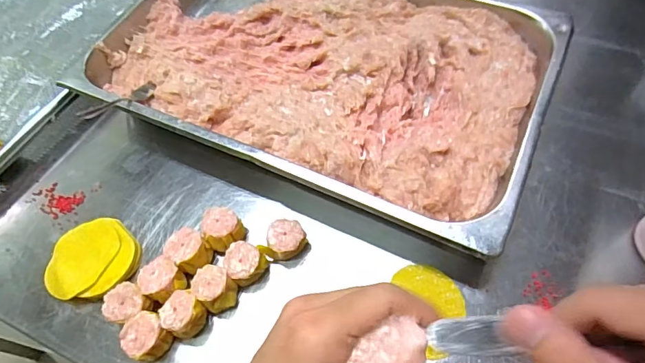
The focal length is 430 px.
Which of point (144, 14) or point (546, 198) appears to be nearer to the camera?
point (546, 198)

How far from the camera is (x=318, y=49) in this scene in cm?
54.0

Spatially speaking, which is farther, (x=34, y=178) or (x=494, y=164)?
(x=34, y=178)

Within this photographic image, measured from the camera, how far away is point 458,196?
0.415 metres

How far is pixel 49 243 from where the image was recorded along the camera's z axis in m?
0.479

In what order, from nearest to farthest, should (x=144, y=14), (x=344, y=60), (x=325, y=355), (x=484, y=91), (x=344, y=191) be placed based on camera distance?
(x=325, y=355) → (x=344, y=191) → (x=484, y=91) → (x=344, y=60) → (x=144, y=14)

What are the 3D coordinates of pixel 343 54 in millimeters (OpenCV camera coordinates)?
(26, -155, 523)

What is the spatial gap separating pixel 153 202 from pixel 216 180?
74mm

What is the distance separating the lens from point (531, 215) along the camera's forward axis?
43.7 cm

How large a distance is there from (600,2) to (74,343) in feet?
2.543

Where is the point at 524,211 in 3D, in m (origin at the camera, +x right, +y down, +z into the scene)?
(0.207, 0.031, 0.437)

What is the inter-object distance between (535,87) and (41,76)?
0.638m

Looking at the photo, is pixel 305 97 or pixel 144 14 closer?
pixel 305 97

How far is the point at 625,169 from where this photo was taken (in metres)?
0.460

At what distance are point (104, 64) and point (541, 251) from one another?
553 mm

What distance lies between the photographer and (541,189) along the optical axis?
45.6 cm

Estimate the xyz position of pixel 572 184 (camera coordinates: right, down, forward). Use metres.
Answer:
(0.269, 0.003, 0.457)

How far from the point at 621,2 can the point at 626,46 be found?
0.108 metres

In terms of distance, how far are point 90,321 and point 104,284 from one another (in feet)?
0.119

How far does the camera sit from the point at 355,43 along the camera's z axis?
530mm

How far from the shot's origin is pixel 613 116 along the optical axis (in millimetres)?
498

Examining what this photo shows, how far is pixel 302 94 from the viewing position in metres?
0.502

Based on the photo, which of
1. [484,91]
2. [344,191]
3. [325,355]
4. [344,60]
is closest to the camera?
[325,355]
